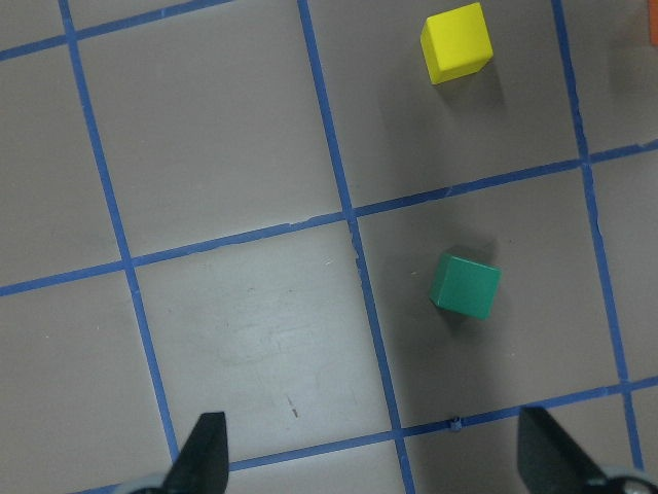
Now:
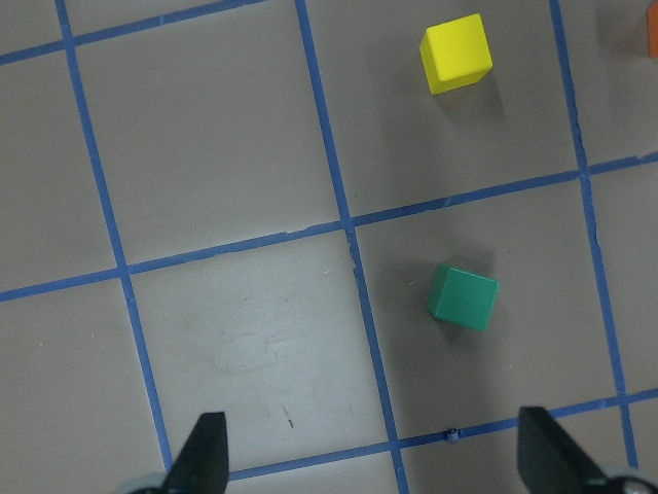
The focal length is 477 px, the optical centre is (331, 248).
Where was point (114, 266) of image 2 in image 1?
[118, 258]
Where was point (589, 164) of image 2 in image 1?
[590, 152]
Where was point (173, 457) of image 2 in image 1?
[178, 448]
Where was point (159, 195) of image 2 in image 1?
[163, 187]
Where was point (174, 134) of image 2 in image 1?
[176, 127]
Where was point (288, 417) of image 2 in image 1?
[292, 407]
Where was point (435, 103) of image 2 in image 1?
[436, 93]
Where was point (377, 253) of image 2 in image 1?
[380, 244]
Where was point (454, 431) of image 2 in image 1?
[458, 420]
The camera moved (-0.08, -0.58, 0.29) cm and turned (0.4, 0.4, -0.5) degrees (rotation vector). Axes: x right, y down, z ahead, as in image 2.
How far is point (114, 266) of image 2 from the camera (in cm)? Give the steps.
Match in image 1: (118, 258)
Lens distortion: small
Corrected for the turn = (118, 258) rotated by (-0.4, -0.4, 0.5) degrees = (114, 259)
Parallax in y = 259 - 266 = -7 px, too small to triangulate
Depth by eye ≈ 49.6 cm
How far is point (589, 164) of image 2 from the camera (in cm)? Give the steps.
Match in image 1: (590, 152)
Lens distortion: small
Corrected for the turn = (590, 152) rotated by (-0.4, -0.4, 0.5) degrees = (586, 158)
Parallax in y = 158 - 164 = -6 px, too small to triangulate
Depth by eye ≈ 47.5 cm
